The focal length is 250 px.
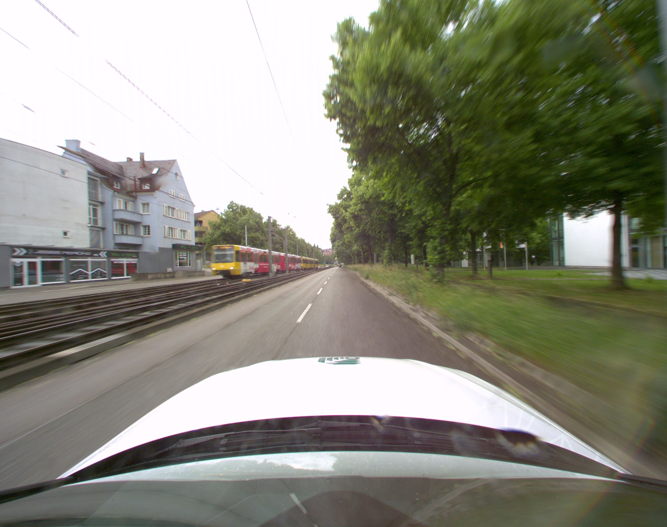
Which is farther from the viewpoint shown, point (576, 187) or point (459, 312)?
point (576, 187)

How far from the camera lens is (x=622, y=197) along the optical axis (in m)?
9.23

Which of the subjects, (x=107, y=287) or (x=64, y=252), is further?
(x=64, y=252)

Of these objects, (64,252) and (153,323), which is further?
(64,252)

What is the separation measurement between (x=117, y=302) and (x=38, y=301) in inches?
155

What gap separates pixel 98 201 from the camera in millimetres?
31345

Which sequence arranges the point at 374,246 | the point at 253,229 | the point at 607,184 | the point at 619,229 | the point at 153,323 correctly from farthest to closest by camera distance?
the point at 253,229 → the point at 374,246 → the point at 619,229 → the point at 607,184 → the point at 153,323

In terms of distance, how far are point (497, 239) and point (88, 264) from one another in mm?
38228

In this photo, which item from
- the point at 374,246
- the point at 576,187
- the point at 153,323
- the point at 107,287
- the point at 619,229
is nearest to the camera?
the point at 153,323

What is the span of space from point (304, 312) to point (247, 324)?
1870mm

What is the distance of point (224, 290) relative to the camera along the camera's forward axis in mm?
13730

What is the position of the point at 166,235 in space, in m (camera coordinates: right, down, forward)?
(-23.90, -3.89, 36.70)

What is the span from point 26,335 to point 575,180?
47.1ft

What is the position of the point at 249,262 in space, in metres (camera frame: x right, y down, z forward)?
(-9.49, -0.09, 29.02)

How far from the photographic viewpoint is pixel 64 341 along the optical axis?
481 centimetres

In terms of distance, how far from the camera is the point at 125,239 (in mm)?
32325

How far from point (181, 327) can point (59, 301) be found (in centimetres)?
1030

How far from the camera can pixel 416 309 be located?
7.34 meters

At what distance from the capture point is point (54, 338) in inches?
223

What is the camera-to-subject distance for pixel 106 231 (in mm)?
31714

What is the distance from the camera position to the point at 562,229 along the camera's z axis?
122 ft

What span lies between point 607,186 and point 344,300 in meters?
8.67

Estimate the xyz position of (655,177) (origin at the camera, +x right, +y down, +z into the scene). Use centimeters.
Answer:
(840, -221, 655)
